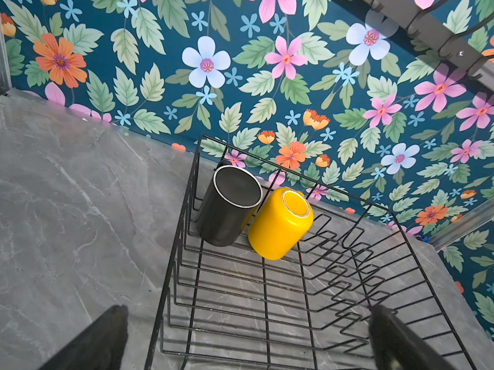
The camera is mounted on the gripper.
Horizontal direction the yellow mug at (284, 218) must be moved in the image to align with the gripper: left.
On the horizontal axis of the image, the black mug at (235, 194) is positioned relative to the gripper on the left.
